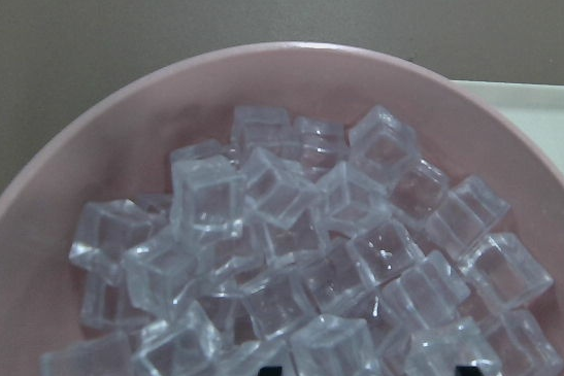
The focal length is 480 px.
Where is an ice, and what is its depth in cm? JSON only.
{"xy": [333, 346], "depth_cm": 17.7}
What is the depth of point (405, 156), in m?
0.202
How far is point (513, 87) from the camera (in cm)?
29.7
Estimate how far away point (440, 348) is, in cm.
18.5
